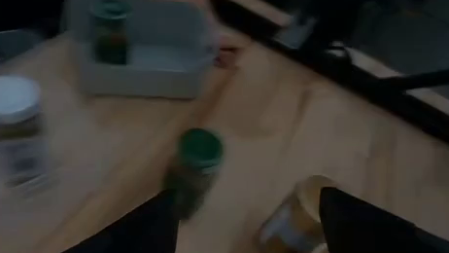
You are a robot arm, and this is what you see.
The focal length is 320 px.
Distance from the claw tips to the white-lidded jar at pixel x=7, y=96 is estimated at 244 mm.
